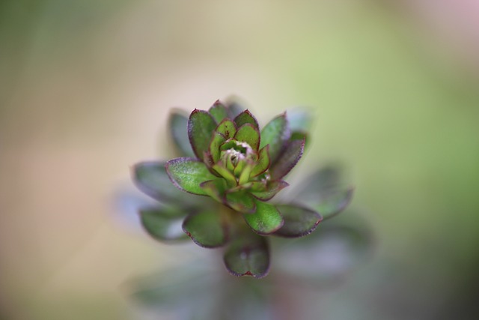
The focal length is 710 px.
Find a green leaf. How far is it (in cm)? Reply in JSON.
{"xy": [159, 183], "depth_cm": 7.8}
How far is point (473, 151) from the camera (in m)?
0.115
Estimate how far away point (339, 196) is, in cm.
7.7
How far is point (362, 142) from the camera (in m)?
0.116
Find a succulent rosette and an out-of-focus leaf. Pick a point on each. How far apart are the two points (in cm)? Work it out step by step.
Succulent rosette: pixel (230, 185), depth ≈ 7.1 cm
Out-of-focus leaf: pixel (326, 250), depth ≈ 8.9 cm
Gap in the image plane ≈ 1.5 cm
Depth gap = 8.9 − 7.1 = 1.8 cm
Straight-line distance = √(gap in the image plane² + depth gap²) = √(1.5² + 1.8²) = 2.3 cm
